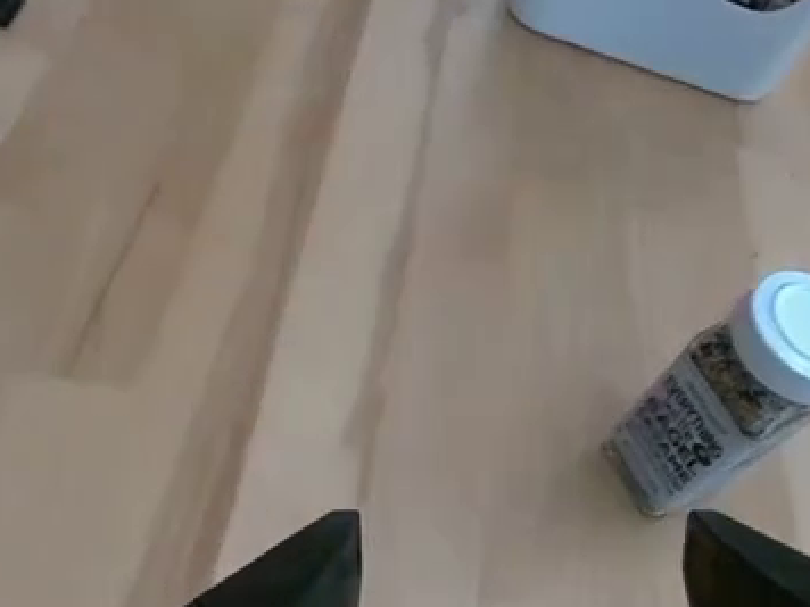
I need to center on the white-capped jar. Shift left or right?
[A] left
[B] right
B
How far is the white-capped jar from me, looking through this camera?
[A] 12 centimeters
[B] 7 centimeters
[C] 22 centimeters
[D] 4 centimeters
C
